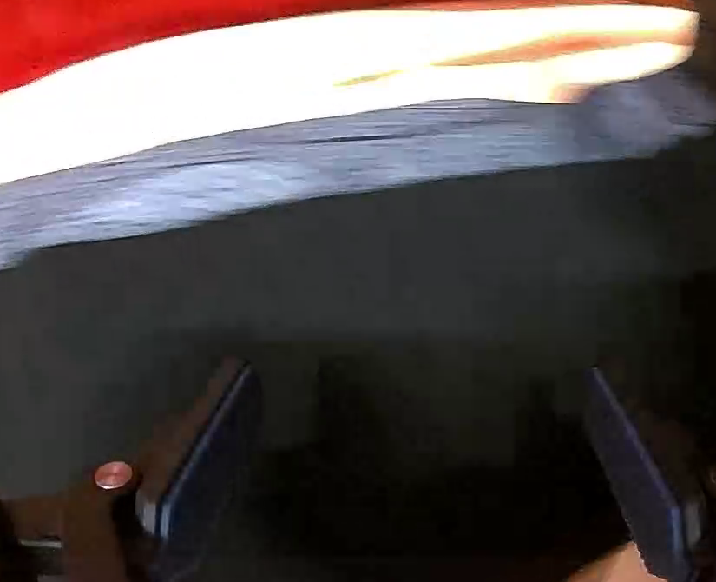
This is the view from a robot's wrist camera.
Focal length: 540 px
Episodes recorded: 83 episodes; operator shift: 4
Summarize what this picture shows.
Two gripper fingers with dark blue pads point toward a dark area, with blurry grey, bright white and red bands above it.

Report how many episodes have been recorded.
83 episodes

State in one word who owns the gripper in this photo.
Unknown

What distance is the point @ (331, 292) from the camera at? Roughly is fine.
About 149 mm.

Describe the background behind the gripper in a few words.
Dark, blurry, with red along the top

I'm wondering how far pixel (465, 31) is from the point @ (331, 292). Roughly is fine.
Roughly 143 mm.

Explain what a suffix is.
A suffix is a group of letters added to the end of a word to change its meaning or form.

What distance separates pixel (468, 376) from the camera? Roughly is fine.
Roughly 138 mm from the viewpoint.

